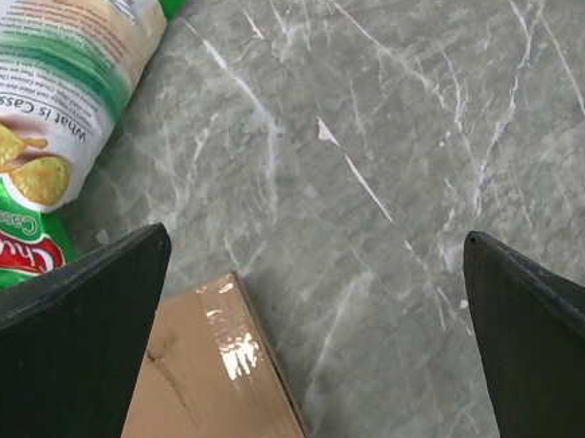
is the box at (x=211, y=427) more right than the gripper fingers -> no
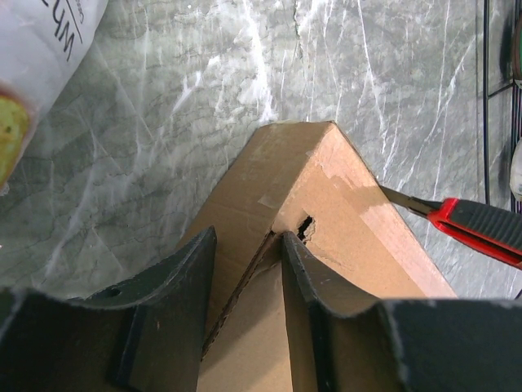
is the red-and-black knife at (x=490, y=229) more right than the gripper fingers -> yes
